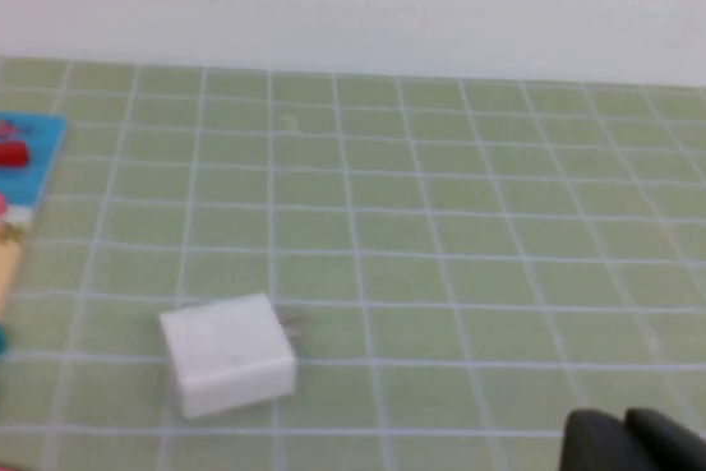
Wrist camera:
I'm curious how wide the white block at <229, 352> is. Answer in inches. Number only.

1.8

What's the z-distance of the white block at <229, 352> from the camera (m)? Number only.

0.293

